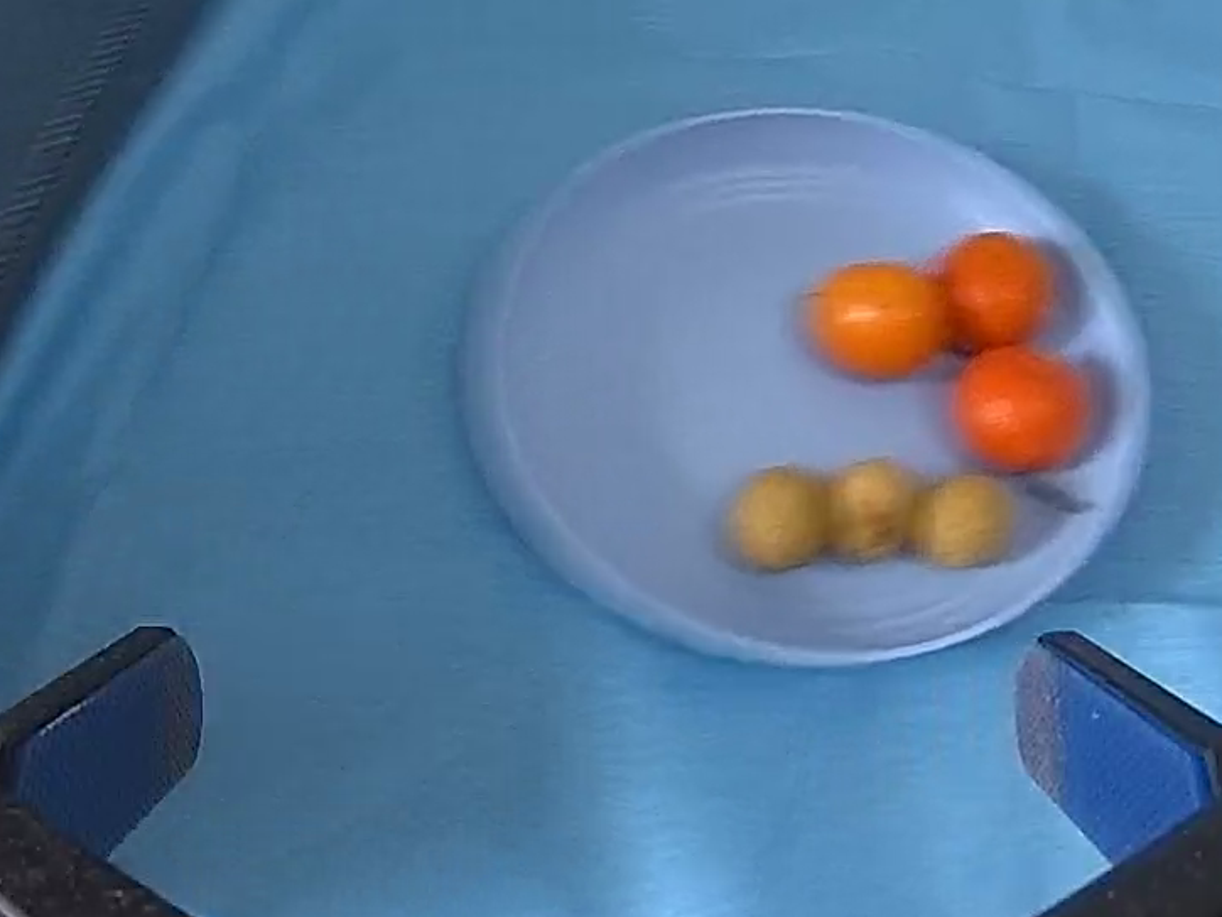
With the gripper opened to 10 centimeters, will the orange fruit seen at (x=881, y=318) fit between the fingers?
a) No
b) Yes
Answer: b
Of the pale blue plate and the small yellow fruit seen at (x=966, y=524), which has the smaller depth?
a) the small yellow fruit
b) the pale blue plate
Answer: a
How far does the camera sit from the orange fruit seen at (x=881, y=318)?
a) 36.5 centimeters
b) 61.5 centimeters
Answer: a
